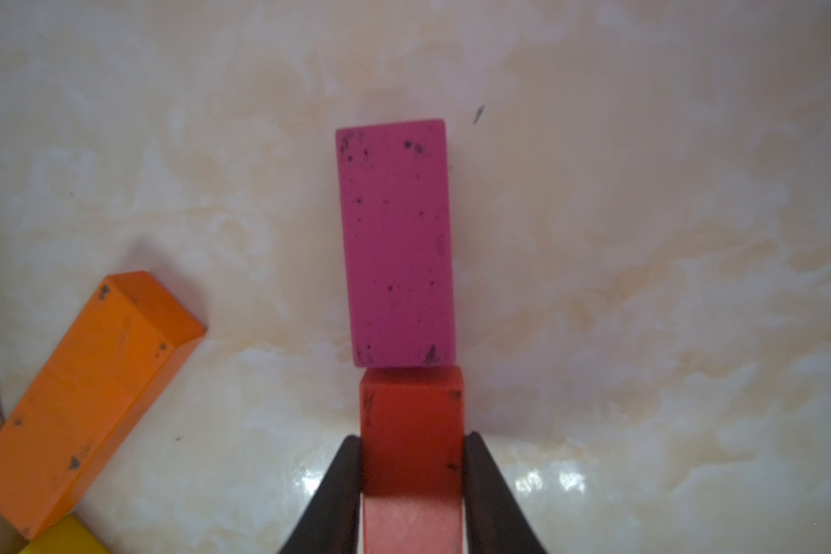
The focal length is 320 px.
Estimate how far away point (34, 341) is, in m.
0.116
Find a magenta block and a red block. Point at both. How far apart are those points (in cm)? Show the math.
Magenta block: at (396, 239), depth ≈ 8.6 cm
Red block: at (412, 419), depth ≈ 8.5 cm
Difference across the image ≈ 4.4 cm
Depth difference = 8.6 − 8.5 = 0.1 cm
Straight-line distance = √(difference across the image² + depth difference²) = √(4.4² + 0.1²) = 4.4 cm
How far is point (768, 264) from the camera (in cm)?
9.1
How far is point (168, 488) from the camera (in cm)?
11.8
